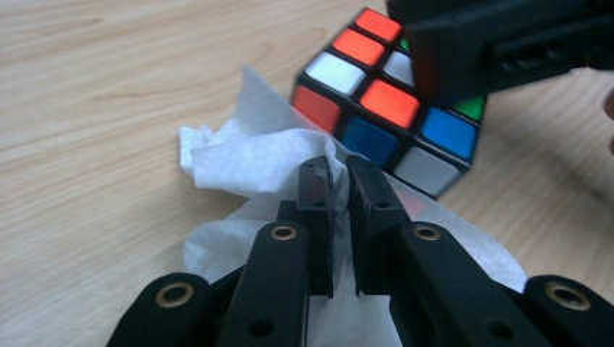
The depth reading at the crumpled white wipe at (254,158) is 3.8 inches.
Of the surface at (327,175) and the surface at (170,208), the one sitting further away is the surface at (170,208).
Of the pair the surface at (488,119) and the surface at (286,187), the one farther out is the surface at (488,119).
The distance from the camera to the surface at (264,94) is 4.6 inches.
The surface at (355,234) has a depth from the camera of 3.3 inches.
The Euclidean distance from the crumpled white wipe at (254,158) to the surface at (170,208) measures 1.9 inches.
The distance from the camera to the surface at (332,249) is 3.0 inches.
